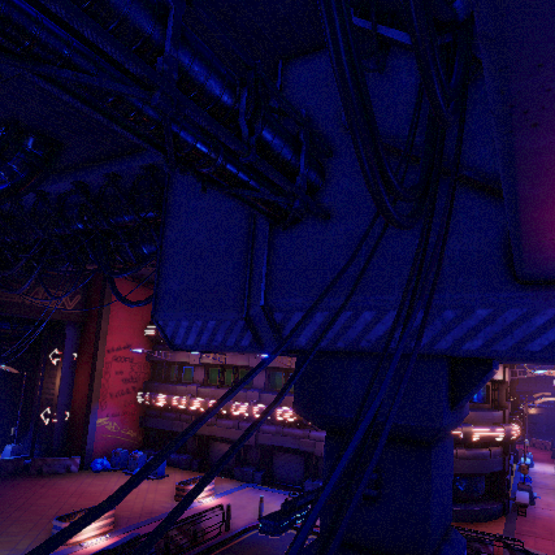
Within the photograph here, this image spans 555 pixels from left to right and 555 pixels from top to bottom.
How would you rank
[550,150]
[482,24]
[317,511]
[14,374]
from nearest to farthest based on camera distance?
[317,511], [482,24], [550,150], [14,374]

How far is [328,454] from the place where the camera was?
731 centimetres

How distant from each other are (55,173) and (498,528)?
23142mm

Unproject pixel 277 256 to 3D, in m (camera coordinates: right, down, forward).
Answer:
(0.05, -0.32, 7.30)

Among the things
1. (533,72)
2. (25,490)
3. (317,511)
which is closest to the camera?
(317,511)

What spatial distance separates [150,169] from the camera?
481 inches

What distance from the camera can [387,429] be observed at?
1941 millimetres

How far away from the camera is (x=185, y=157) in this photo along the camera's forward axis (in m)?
5.67

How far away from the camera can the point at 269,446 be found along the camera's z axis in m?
24.5

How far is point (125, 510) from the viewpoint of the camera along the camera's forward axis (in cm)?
1966

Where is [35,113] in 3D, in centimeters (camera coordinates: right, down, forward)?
(-558, -377, 1111)

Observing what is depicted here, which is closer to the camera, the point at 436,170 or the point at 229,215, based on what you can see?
the point at 436,170

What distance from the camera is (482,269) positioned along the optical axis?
5377mm

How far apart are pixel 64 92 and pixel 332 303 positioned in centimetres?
416

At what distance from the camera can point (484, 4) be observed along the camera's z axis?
144 cm

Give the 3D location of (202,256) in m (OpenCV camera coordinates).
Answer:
(-1.71, -0.43, 10.29)

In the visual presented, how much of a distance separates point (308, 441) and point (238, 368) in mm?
7015

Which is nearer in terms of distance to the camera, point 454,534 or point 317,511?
point 317,511

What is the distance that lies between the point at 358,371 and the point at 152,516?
16.7m

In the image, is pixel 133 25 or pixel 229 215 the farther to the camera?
pixel 229 215

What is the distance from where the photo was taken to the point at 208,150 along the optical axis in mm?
5335

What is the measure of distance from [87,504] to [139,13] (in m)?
22.4

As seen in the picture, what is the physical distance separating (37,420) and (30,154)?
23.5 metres
